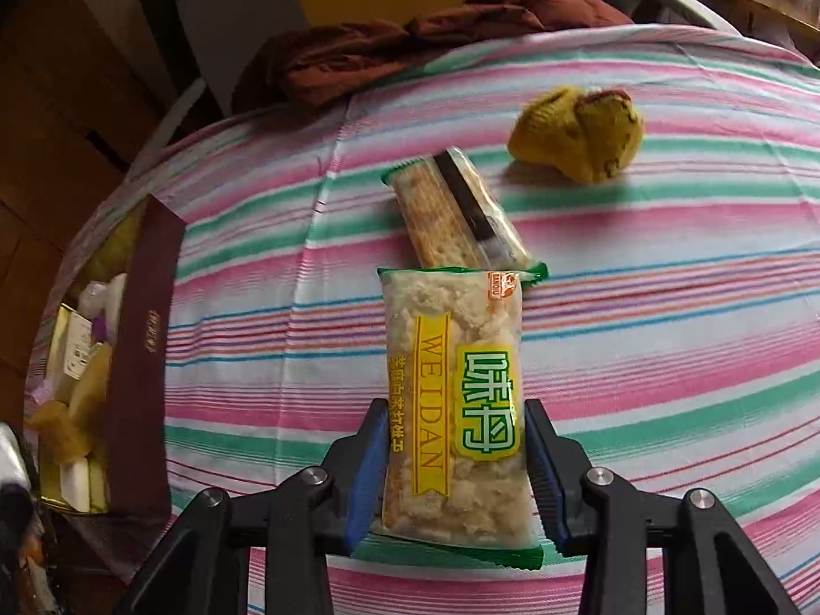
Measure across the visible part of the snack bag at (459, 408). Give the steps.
True size ≈ 4.3 cm
Edges: (390, 409), (522, 408)
Apparent size = √((522 - 390)² + (409 - 408)²) = 132 px
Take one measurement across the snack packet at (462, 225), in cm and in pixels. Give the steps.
True size ≈ 5.3 cm
Edges: (418, 258), (497, 201)
Apparent size = √((497 - 418)² + (258 - 201)²) = 97 px
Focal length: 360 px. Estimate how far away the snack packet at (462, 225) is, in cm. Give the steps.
Depth = focal length · true size / apparent size = 360 · 5.3 / 97 = 19.7 cm
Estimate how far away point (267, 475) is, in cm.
16.3
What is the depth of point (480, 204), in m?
0.186
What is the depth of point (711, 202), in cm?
18.2
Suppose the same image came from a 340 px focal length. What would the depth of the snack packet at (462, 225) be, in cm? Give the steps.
Depth = focal length · true size / apparent size = 340 · 5.3 / 97 = 18.6 cm
